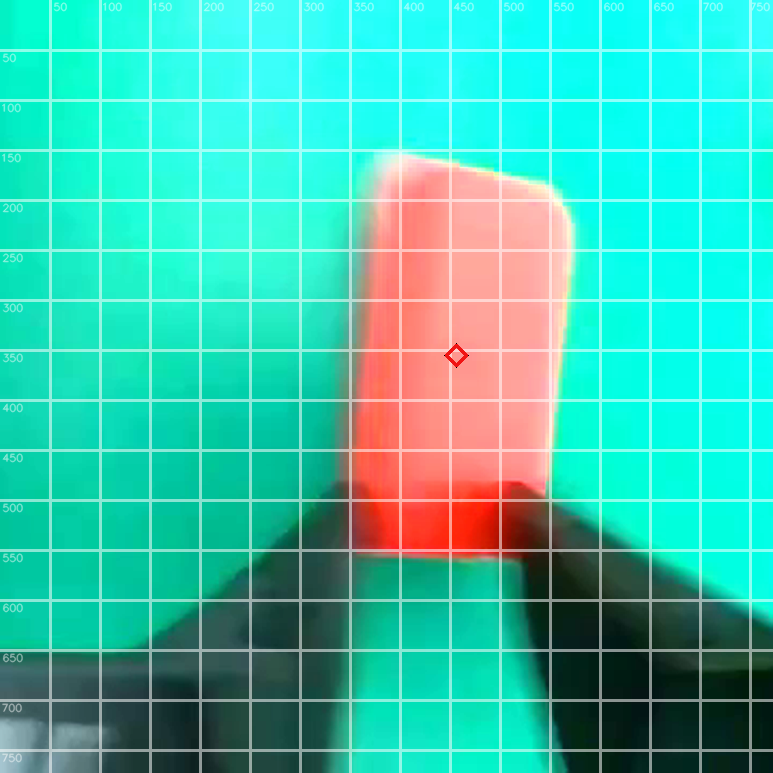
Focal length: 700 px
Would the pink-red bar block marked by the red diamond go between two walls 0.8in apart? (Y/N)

N

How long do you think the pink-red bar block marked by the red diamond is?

2.3in

